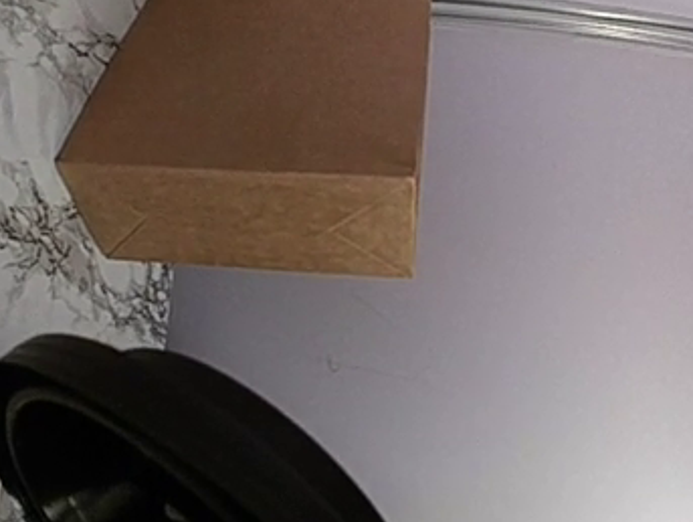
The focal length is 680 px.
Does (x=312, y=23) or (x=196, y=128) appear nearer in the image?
(x=196, y=128)

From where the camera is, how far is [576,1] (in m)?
0.779

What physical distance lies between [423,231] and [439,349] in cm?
13.6

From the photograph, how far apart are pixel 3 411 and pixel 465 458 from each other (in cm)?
68.5

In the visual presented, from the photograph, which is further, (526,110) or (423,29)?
(526,110)

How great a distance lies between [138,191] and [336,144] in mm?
148

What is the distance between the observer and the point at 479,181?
0.787m

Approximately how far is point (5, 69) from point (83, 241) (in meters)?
0.169

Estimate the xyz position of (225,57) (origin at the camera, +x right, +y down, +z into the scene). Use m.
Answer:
(-0.096, -0.159, 0.516)

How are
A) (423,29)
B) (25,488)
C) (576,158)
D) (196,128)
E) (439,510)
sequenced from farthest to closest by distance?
(576,158) > (439,510) > (423,29) > (196,128) > (25,488)

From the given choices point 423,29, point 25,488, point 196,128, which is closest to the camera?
point 25,488

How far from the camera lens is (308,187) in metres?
0.446

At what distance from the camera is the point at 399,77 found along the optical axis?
1.604 ft

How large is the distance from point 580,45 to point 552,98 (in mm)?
87

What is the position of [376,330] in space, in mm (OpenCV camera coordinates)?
(34, 79, 769)

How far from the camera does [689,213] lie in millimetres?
752

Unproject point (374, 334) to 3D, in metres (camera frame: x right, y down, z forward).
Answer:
(0.032, 0.083, 0.768)

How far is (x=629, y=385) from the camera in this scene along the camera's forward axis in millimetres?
726

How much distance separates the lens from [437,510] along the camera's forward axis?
72.6 cm

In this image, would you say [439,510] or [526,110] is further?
[526,110]

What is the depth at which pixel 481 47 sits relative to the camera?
81.7 centimetres

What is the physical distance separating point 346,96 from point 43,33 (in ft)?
0.727

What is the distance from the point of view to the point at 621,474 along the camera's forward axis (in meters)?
0.709
